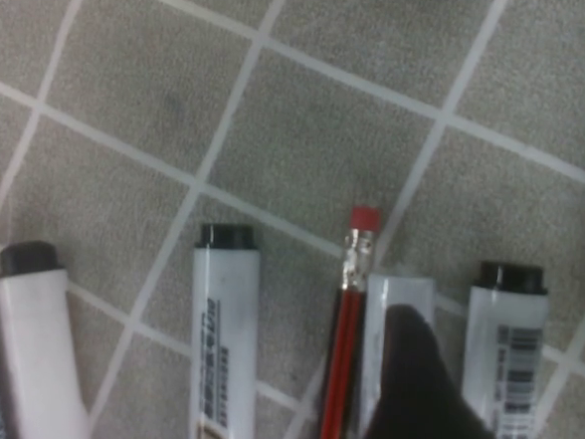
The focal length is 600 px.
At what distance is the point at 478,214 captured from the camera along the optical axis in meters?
0.15

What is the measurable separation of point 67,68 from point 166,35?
0.098ft

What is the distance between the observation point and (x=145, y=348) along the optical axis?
0.534 feet

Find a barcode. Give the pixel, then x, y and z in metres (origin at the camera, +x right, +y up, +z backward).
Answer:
(502,333), at (0.048, -0.026, -0.139)

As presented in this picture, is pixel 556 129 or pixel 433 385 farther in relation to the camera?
pixel 556 129

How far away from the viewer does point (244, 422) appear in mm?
148

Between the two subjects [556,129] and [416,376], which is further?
[556,129]

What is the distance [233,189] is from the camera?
0.16 m

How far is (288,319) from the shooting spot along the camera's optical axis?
0.16 meters

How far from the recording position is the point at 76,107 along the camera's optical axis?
0.548 feet

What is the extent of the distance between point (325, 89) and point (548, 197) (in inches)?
2.39

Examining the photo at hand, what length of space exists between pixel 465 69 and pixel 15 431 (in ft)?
0.47

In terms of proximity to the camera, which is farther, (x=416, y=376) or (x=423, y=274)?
(x=423, y=274)

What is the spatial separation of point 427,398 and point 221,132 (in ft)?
0.33

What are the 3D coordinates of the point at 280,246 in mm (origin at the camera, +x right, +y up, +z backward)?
(-3, -7, -157)

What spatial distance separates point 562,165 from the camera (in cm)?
14.6

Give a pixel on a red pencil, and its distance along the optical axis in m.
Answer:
(344,363), 0.148 m

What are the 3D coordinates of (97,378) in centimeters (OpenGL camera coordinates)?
(-5.3, -4.4, -16.4)

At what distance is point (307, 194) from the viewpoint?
0.16 m
